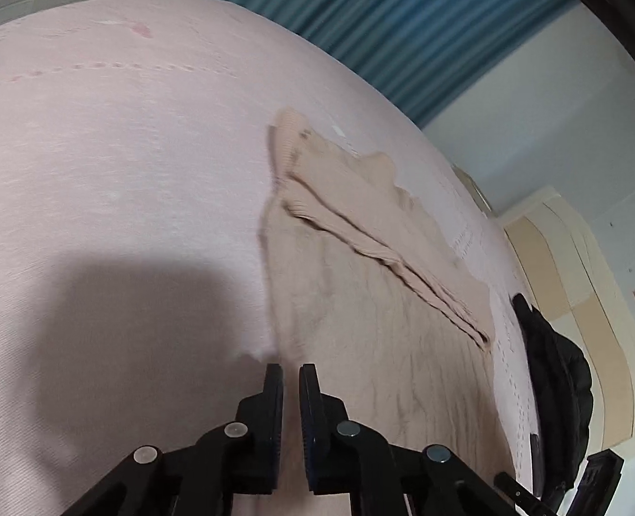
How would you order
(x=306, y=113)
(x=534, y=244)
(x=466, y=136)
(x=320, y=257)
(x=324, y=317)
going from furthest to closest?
(x=466, y=136) > (x=534, y=244) > (x=306, y=113) > (x=320, y=257) > (x=324, y=317)

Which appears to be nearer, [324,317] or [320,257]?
[324,317]

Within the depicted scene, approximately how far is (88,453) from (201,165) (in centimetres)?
18.8

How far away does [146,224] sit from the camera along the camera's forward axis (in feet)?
0.45

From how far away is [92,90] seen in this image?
0.16 meters

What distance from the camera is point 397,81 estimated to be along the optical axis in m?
1.78

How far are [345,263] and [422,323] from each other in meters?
0.10

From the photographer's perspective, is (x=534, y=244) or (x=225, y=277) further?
(x=534, y=244)

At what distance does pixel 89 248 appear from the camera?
0.11 m

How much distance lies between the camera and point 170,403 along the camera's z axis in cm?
9.9

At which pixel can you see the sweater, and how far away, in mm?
[378,330], 204 mm

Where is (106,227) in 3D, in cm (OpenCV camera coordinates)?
(-10.6, -1.9, 12.1)

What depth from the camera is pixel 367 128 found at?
0.57 m

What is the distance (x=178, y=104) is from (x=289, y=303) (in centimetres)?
20.7

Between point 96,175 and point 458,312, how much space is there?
36.4 cm

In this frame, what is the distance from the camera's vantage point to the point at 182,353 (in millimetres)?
115

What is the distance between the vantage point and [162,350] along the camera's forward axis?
0.360 ft

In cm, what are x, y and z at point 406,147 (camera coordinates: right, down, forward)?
(25.6, -32.0, 76.8)
